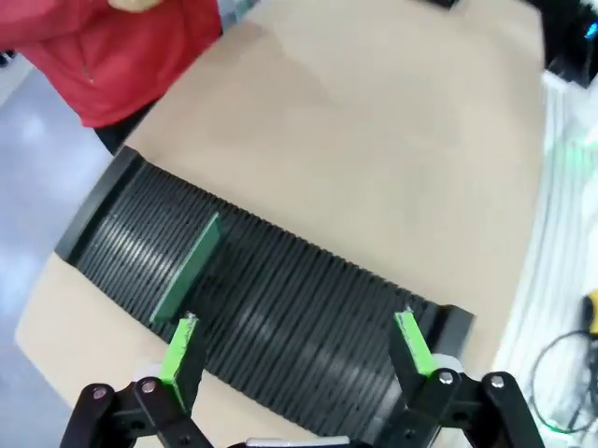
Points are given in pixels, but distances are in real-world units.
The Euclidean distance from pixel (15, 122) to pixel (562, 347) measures 308.8 cm.
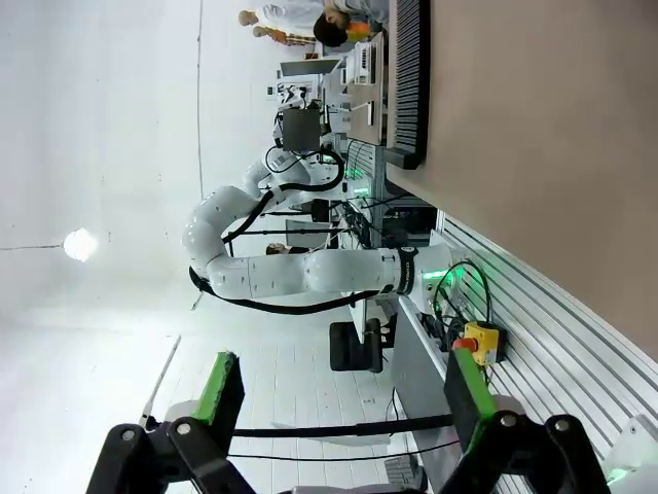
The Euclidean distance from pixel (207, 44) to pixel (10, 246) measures 438.8 cm.
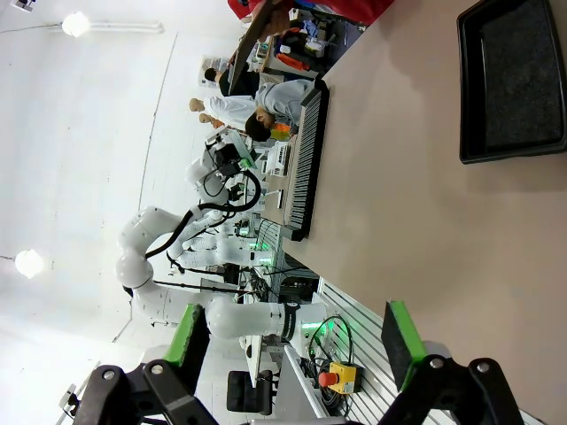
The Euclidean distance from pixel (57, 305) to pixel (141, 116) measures 364.5 cm.
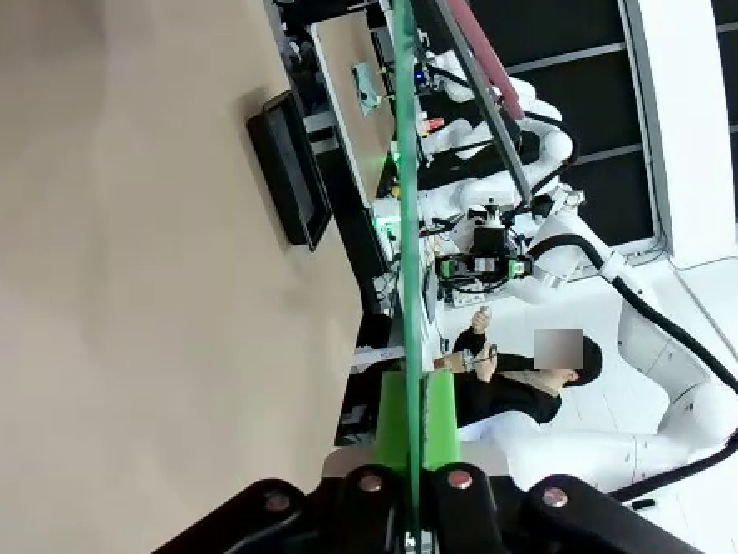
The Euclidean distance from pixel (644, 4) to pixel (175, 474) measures 452.1 cm.
